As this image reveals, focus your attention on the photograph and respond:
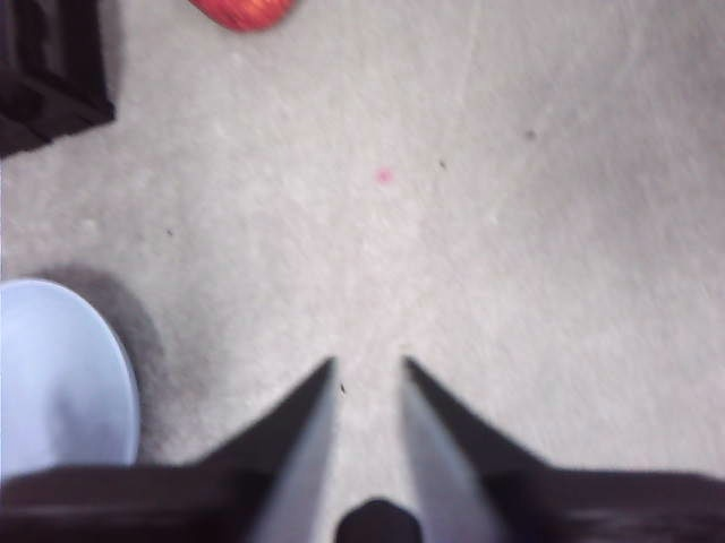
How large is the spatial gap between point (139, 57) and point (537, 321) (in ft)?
1.143

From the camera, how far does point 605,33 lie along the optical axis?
11.72 inches

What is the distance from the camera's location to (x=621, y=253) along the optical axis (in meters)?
0.283

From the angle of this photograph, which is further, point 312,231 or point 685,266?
point 312,231

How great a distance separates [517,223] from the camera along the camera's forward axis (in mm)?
300

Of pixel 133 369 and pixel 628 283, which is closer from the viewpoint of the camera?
pixel 628 283

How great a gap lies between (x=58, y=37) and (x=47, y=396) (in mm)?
263

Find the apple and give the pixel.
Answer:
(245, 10)

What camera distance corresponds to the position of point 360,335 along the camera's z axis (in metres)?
0.320

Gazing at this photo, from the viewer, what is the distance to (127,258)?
37.7 centimetres

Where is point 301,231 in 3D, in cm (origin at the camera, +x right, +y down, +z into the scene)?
(-4.6, -2.6, 33.9)

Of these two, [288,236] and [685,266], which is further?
[288,236]

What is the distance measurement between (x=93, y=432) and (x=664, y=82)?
433 mm

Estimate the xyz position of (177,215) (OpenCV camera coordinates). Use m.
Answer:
(-0.140, -0.039, 0.369)

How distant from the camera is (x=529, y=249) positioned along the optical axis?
297mm

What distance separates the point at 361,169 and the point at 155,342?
0.190 metres

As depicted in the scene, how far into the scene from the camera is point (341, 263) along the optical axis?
32.9 centimetres

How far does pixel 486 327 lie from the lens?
29.9 centimetres
